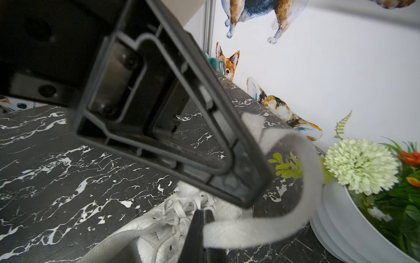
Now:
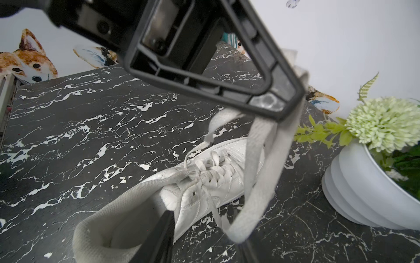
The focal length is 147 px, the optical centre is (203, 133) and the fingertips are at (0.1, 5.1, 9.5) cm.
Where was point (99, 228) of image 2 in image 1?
out of view
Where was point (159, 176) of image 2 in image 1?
[134, 227]
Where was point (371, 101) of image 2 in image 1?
[346, 142]
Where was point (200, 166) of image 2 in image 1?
[179, 212]
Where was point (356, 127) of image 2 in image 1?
[334, 168]
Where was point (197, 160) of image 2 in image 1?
[176, 206]
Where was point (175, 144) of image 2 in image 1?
[160, 177]
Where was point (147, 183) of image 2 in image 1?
[121, 233]
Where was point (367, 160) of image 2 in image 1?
[347, 200]
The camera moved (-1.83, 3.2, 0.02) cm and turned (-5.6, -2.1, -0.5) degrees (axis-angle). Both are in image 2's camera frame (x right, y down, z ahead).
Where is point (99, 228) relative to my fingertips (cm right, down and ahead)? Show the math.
Match in image 1: out of view, so can't triangulate
Estimated depth: about 14.7 cm
Right of the camera: about -10.4 cm
Down from the camera: about 8.9 cm
From the fingertips = (right, down, depth) - fingertips = (-10.4, 8.9, 14.7) - (0.1, 5.1, 9.5) = (-10.5, 3.8, 5.2) cm
Is that point where the fingertips would close? no
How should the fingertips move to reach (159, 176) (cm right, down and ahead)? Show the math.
Match in image 1: (134, 227)
Lens distortion: small, but non-square pixels can throw off triangulation
Estimated depth: about 17.7 cm
Right of the camera: about -5.4 cm
Down from the camera: about 4.9 cm
From the fingertips = (right, down, depth) - fingertips = (-5.4, 4.9, 17.7) - (0.1, 5.1, 9.5) = (-5.5, -0.2, 8.2) cm
Is that point where the fingertips would close? no
